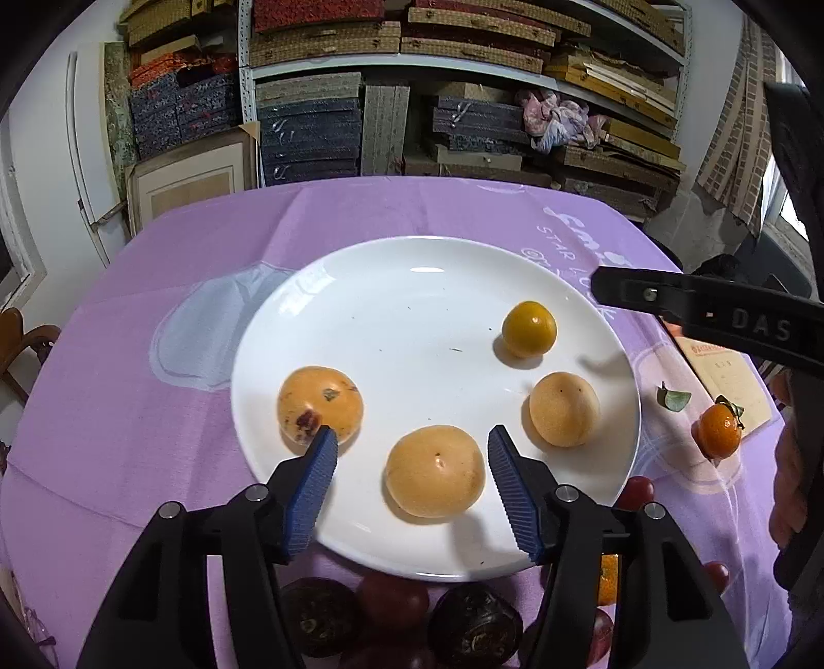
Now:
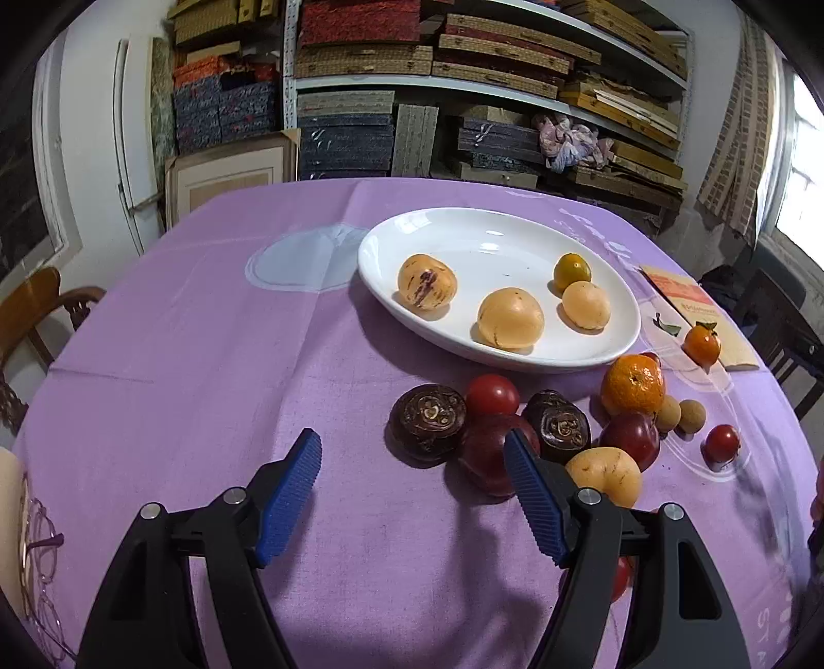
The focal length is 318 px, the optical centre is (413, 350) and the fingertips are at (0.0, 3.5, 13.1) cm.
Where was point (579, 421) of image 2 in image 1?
[506, 631]
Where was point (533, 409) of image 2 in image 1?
[444, 616]
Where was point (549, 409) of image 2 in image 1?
[464, 625]
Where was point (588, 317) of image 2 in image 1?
[555, 429]
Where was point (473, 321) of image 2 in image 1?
[383, 471]
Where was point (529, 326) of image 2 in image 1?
[455, 497]
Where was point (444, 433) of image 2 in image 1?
[323, 647]
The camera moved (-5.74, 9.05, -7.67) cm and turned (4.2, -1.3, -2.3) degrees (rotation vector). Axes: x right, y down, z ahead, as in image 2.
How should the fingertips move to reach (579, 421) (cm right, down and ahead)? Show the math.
In image 1: (506, 631)
Lens distortion: too large to triangulate
Estimated depth ≈ 16.1 cm
Right of the camera ≈ 9.5 cm
Down from the camera ≈ 4.1 cm
From the fingertips = (right, down, depth) - fingertips = (9.5, 4.1, 16.1) - (0.0, 3.5, 13.1) = (9.5, 0.6, 3.0) cm
Would closing now pinch that exact spot? no
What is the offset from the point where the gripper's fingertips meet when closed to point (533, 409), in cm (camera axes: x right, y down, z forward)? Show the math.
In image 1: (444, 616)
Lens distortion: too large to triangulate
Estimated depth ≈ 16.8 cm
Right of the camera ≈ 6.8 cm
Down from the camera ≈ 3.3 cm
From the fingertips = (right, down, depth) - fingertips = (6.8, 3.3, 16.8) - (0.0, 3.5, 13.1) = (6.8, -0.2, 3.7) cm
Would closing now pinch that exact spot? no
